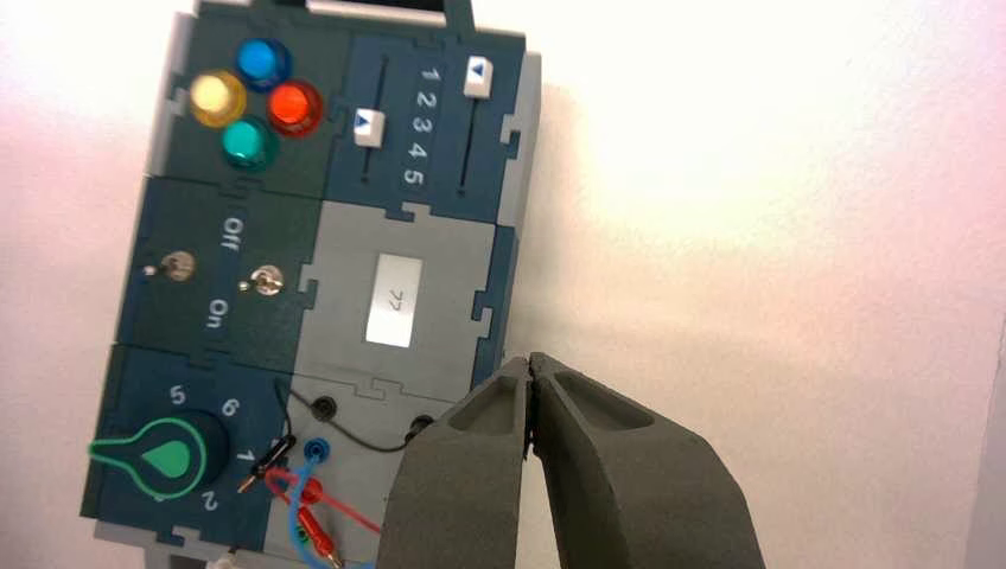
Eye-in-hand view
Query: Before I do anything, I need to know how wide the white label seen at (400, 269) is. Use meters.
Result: Approx. 0.024 metres
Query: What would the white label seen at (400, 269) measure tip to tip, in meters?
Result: Approx. 0.048 metres
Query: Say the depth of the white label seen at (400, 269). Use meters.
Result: Approx. 0.278 metres
